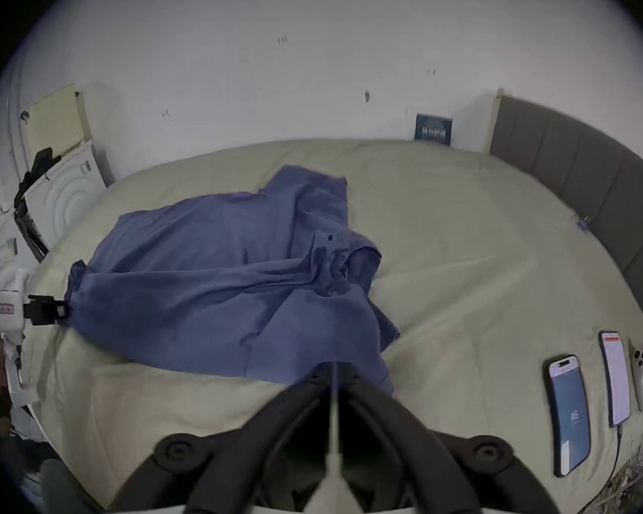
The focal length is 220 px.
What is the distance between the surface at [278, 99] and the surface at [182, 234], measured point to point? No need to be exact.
30 in
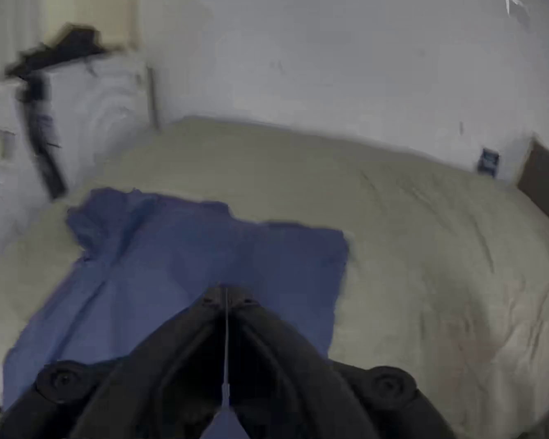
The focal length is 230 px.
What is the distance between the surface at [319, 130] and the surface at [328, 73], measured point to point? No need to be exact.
10 in
